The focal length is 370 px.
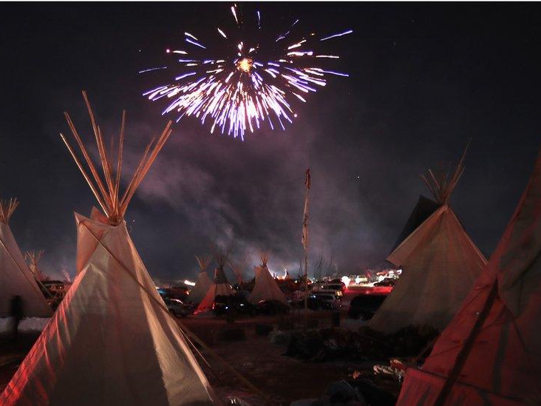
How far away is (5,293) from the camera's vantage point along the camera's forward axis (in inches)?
476

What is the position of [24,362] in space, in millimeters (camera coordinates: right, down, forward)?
(-2663, 1729, 4014)

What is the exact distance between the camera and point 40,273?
26942 mm

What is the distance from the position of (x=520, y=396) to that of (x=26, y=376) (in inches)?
169

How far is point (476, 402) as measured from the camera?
2.28 m

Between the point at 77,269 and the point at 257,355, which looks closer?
the point at 77,269

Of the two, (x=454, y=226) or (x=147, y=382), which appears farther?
(x=454, y=226)

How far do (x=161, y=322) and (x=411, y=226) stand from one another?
28.2ft

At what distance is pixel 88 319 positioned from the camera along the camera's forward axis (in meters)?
3.99

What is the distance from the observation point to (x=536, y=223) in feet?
7.65

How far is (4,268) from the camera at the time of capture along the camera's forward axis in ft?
40.5

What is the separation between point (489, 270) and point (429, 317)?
6819 millimetres

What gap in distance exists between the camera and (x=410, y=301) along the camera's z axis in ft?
30.8

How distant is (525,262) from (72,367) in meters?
4.05

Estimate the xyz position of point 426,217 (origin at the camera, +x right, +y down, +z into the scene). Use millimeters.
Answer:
(4497, 403, 10678)

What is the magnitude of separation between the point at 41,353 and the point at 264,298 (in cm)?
1830

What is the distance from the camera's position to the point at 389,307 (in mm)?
9729

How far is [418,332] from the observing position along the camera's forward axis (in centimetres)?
801

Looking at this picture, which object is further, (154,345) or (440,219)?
(440,219)

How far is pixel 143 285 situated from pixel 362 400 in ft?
8.75

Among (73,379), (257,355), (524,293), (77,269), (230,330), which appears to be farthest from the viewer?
(230,330)

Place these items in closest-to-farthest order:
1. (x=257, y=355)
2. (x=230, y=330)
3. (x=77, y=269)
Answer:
(x=77, y=269) < (x=257, y=355) < (x=230, y=330)

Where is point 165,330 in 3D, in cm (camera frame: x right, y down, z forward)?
(-123, 150, 435)
